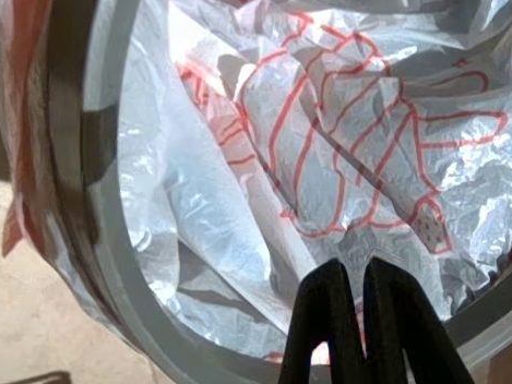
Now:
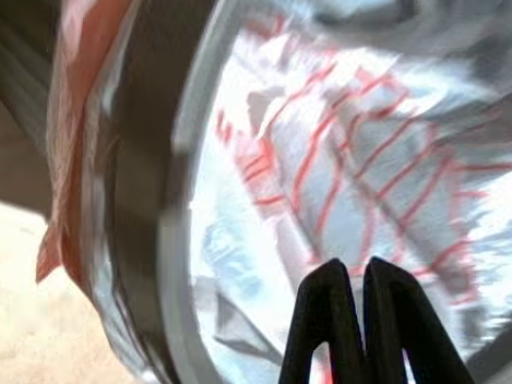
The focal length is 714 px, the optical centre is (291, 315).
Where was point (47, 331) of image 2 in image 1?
[50, 313]
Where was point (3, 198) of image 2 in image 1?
out of view
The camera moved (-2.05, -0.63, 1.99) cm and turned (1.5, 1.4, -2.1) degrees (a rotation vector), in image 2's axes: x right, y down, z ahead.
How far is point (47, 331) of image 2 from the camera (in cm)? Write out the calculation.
Same point in image 1: (50, 313)
Lens distortion: small
Without the rotation = (50, 313) rotated by (-1.5, -1.4, 2.1) degrees = (30, 323)
Shift in x = 30 − 47 = -17 px
Pixels from centre = 30 − 291 = -261 px
Depth = (focal length × move right − pixels from centre × move ahead) / shift = (714 × (-2.05) − (-261) × 1.99) / (-17) = (-1463.7 − (-519.39)) / (-17) = -944.31 / (-17) = 55.5 cm
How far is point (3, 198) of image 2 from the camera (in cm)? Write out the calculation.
Same point in image 1: out of view, so can't triangulate
Estimated depth ≈ 46.6 cm
